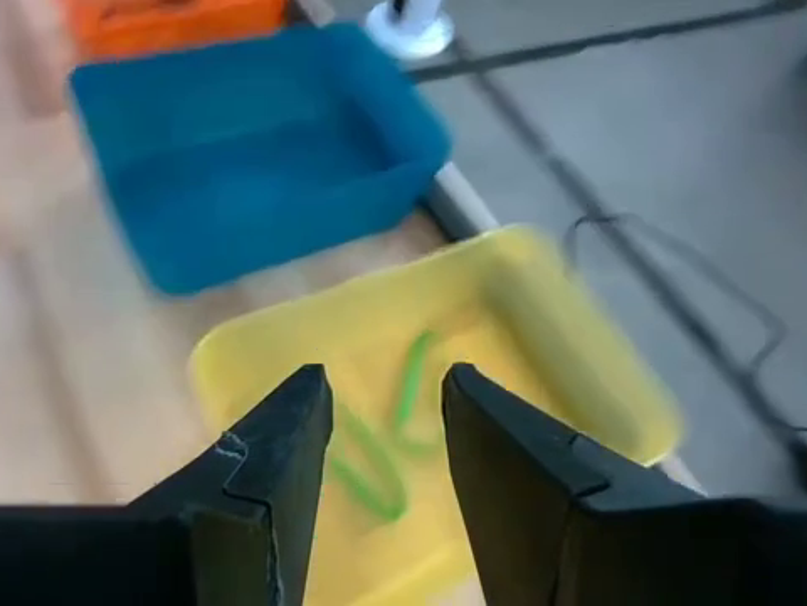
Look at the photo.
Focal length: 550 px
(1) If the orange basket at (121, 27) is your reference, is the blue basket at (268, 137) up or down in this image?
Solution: down
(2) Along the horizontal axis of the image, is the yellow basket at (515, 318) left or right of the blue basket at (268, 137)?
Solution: right
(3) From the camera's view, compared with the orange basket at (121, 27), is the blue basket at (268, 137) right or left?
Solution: right
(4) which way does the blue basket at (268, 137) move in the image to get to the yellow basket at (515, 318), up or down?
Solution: down
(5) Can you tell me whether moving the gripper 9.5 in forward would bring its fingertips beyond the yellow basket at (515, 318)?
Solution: yes
